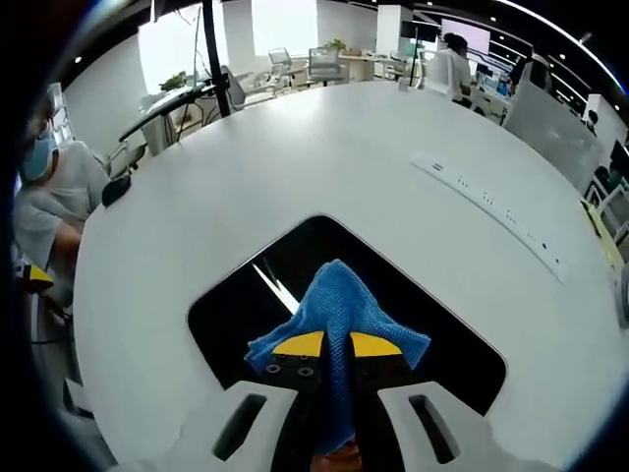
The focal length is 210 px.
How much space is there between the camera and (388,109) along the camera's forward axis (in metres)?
0.43

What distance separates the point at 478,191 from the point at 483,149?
8.07 inches

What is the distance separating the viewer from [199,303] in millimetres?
150

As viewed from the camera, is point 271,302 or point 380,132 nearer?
point 271,302

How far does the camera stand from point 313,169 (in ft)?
0.86

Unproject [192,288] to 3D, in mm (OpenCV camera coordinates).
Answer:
(-126, 45, 163)

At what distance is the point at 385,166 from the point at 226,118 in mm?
455

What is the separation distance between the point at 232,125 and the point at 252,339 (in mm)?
463

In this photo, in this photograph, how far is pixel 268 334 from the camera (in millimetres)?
123

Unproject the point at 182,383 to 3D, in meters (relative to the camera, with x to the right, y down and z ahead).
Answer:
(-0.119, 0.119, 0.110)

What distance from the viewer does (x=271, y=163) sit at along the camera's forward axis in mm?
275

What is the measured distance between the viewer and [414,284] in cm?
15.7

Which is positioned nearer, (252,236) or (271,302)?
(271,302)

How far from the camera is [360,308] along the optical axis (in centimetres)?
12.3

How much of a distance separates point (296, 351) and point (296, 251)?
103 millimetres

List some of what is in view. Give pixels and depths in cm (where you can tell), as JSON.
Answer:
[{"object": "seated person", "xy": [49, 206]}, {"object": "black pane", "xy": [256, 295], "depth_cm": 15.6}, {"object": "blue cleaning cloth", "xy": [339, 300], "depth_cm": 12.6}]

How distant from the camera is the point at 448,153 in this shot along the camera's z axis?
30.1 centimetres

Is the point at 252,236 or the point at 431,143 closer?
the point at 252,236
